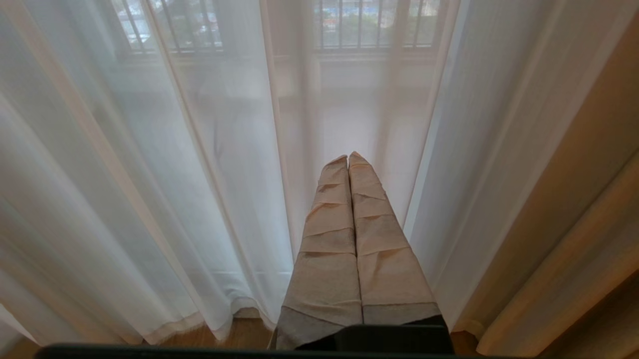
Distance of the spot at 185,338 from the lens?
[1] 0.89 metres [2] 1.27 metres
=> [2]
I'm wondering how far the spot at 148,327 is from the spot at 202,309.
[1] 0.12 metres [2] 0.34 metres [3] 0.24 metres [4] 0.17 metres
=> [3]
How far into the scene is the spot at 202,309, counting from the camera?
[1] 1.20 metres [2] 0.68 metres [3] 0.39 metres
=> [1]
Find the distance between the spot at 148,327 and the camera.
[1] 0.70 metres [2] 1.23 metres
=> [2]
